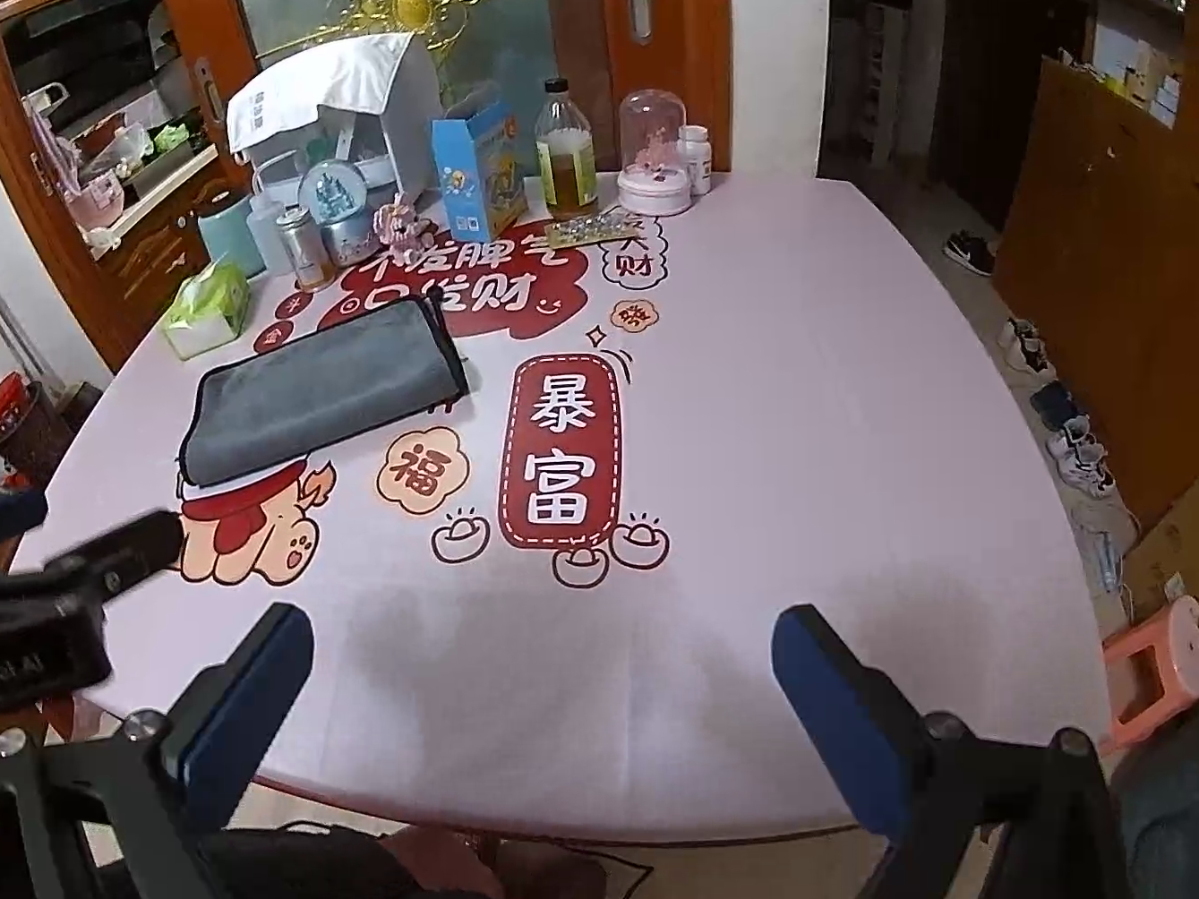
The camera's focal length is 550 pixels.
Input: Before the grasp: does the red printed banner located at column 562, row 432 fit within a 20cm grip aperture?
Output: yep
